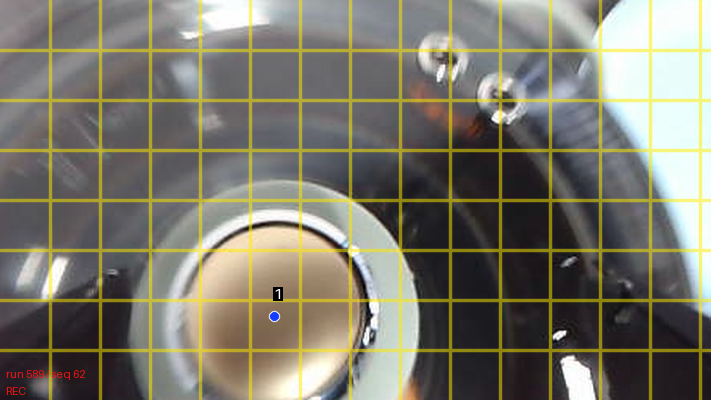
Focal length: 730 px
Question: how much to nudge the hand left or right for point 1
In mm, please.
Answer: Left by 19 mm.

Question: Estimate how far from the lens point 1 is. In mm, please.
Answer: 162 mm.

